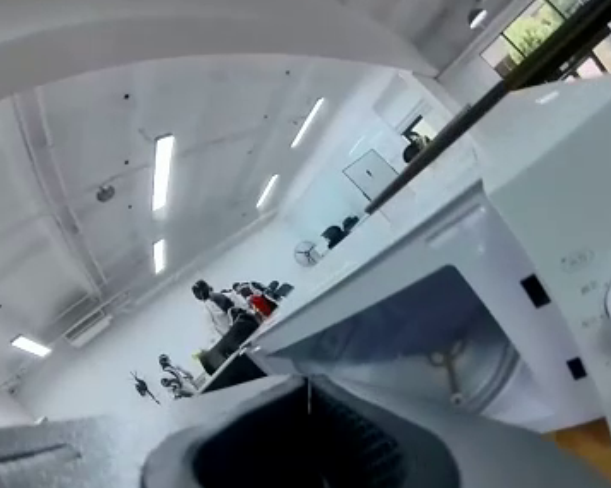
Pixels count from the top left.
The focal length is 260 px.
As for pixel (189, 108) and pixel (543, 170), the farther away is pixel (189, 108).
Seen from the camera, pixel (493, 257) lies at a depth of one hundred twenty-nine millimetres.
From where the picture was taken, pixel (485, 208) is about one hundred seventeen millimetres away.
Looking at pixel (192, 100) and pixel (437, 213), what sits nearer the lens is pixel (437, 213).
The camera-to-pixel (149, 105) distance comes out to two thousand four hundred seventy-six millimetres.
